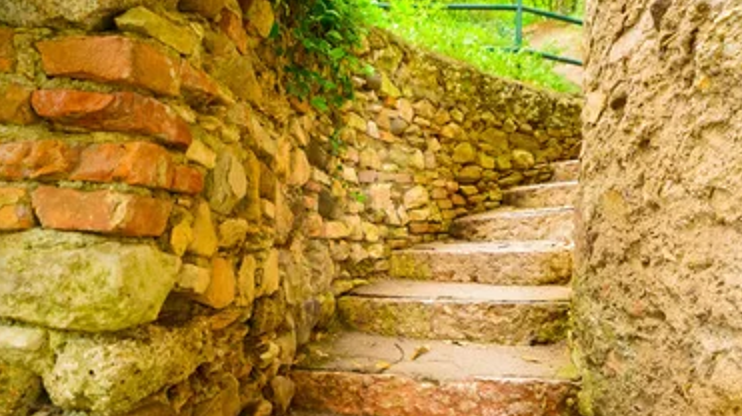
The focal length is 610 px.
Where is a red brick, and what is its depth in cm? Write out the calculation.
Location: (115, 115)
Edge pixels: (35, 99), (191, 131)
Size in the image = √((191 − 35)² + (131 − 99)²) = 159 px
Physical size ≈ 25.4 cm
Depth = focal length × physical size / size in the image = 610 × 25.4 / 159 = 97.4 cm
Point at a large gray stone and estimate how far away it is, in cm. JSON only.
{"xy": [67, 279], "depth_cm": 94.5}
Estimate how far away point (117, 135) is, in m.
0.98
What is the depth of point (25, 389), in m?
0.97
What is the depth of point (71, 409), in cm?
97.3
